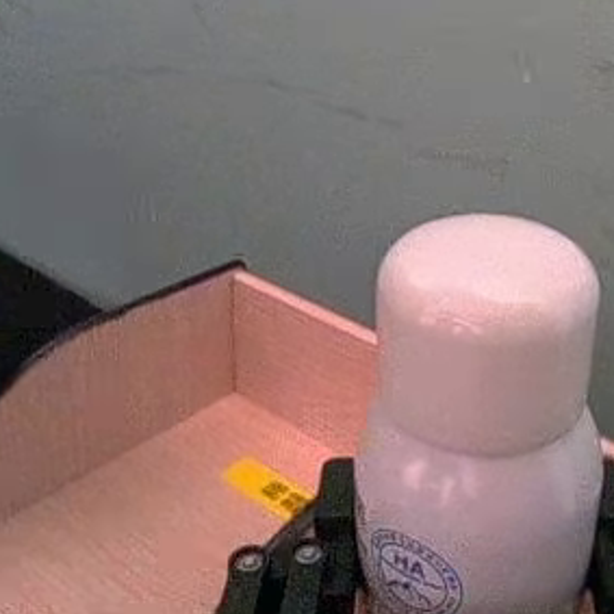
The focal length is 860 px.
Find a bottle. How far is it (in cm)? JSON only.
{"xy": [476, 465], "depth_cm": 12.4}
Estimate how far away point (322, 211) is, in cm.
41.3
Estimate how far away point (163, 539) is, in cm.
26.8
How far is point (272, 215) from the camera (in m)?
0.437
